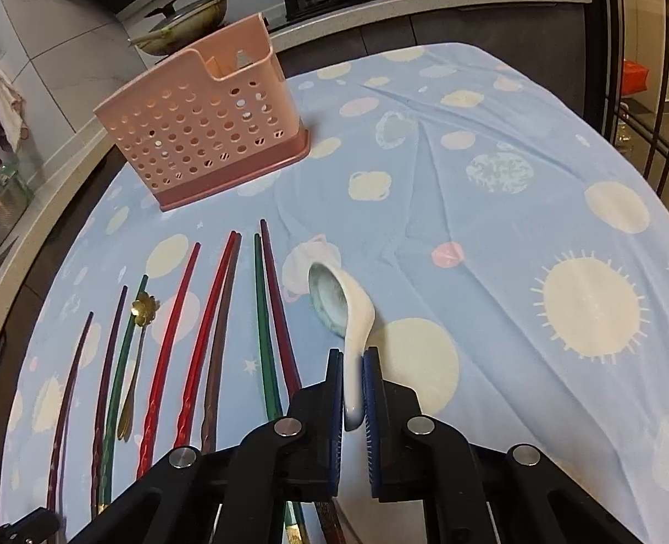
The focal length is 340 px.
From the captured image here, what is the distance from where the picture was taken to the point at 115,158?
2.386 feet

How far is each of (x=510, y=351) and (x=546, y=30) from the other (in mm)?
912

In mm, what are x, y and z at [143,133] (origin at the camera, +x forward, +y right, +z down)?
(274, -186, -134)

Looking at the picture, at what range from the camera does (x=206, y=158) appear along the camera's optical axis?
0.303m

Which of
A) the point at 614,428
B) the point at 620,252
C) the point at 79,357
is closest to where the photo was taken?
the point at 614,428

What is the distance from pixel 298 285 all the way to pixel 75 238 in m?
0.648

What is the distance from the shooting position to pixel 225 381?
7.28 inches

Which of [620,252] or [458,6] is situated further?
[458,6]

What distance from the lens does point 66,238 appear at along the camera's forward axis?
1.796 feet

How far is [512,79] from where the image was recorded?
308 mm

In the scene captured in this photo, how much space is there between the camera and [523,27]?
23.08 inches

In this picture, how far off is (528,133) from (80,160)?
87.3 centimetres

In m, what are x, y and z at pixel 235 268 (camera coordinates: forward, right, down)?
(0.242, -0.072, -0.003)

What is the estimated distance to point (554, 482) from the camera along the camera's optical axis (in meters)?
0.046

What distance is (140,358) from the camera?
0.720ft

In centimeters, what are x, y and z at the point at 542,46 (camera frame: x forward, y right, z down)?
(61.7, 53.0, -59.4)

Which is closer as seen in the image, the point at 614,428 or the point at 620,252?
the point at 614,428

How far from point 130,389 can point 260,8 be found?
52.19 inches

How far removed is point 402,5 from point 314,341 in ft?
2.462

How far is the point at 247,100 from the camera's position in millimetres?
265

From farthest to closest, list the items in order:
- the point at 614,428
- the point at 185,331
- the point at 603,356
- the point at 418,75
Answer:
the point at 418,75 > the point at 185,331 > the point at 603,356 > the point at 614,428

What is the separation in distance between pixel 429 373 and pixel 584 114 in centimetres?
109.2

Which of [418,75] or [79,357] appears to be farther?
[418,75]
